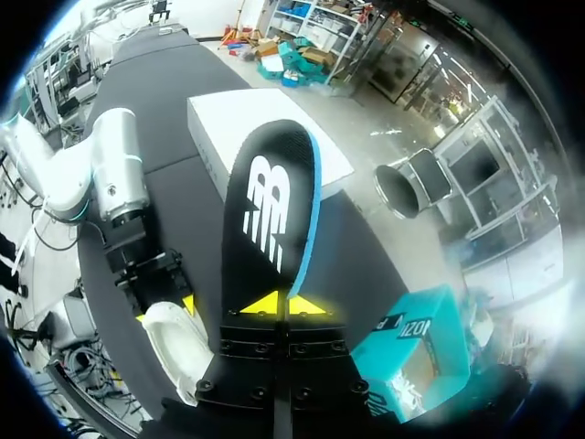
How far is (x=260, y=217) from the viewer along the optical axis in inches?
4.97

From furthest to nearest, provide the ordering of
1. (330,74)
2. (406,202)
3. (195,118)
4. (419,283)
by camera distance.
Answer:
(330,74)
(419,283)
(406,202)
(195,118)

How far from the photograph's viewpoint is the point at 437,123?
345.4cm

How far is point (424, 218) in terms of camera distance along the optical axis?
188.9cm

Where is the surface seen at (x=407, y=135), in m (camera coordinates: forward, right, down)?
(2.867, 2.279, -1.620)

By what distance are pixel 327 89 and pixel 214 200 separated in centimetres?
299.8

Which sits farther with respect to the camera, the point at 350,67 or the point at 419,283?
the point at 350,67

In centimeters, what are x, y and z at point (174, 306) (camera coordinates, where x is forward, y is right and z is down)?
(23.3, -16.8, 12.7)

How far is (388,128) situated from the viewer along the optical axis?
2681 millimetres

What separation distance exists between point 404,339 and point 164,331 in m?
0.408

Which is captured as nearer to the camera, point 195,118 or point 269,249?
point 269,249

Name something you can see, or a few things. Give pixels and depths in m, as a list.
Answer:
- black insole [271,219]: 0.119 m

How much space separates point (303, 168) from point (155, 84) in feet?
2.933

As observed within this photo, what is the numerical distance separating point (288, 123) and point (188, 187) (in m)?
0.357

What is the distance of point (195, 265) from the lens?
0.331 meters

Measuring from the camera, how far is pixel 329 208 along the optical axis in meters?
0.486

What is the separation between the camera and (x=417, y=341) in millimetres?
228

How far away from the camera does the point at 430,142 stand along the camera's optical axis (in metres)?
3.241
